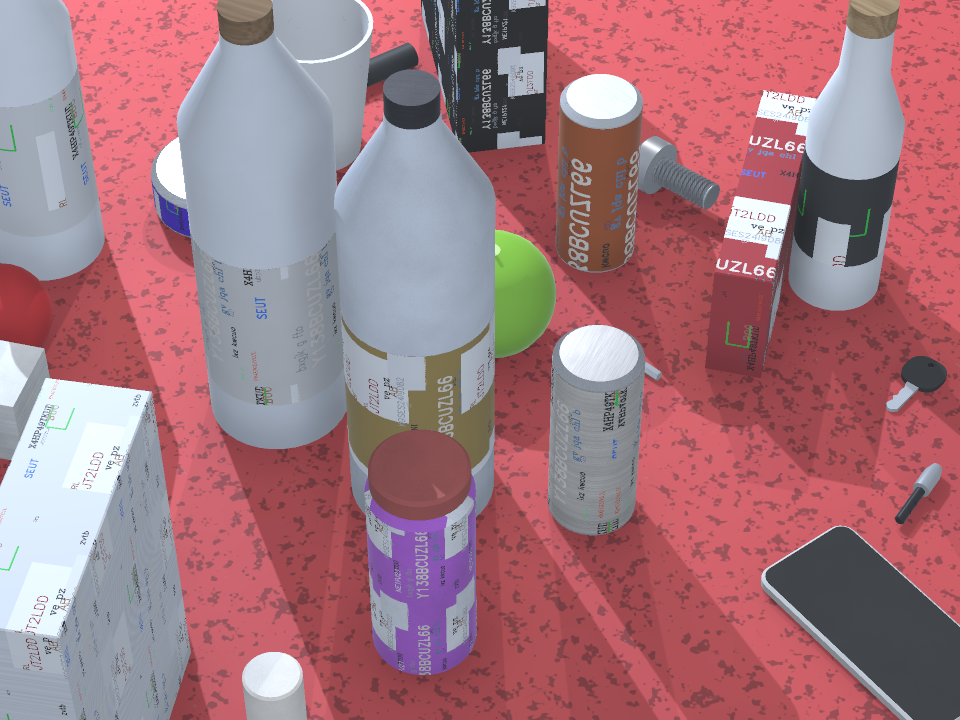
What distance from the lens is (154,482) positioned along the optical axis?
47.93 inches

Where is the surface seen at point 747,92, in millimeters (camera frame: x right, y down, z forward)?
(194, -194, 1699)

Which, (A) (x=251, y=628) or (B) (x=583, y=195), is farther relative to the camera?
(B) (x=583, y=195)

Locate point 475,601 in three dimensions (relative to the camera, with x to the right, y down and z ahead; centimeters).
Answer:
(-0.3, 13.7, 132.2)

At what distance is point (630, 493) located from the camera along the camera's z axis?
1394 millimetres

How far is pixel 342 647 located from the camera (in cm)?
135.1

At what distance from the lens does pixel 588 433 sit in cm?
133.9

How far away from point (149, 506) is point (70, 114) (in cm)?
36.9

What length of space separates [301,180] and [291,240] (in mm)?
42

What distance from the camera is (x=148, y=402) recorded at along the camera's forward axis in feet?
3.890

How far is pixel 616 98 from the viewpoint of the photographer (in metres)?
1.486

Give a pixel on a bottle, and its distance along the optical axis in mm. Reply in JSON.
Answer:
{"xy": [850, 167], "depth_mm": 1453}

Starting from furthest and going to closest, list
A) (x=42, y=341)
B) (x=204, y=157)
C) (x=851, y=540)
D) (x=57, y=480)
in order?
(x=42, y=341) → (x=851, y=540) → (x=204, y=157) → (x=57, y=480)

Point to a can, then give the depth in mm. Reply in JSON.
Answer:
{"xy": [595, 428], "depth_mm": 1335}

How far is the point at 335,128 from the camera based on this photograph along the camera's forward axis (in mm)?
1606

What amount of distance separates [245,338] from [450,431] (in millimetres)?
140

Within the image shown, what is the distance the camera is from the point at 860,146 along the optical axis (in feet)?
4.731

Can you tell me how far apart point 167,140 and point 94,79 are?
0.091 meters

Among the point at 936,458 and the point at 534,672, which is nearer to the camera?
the point at 534,672
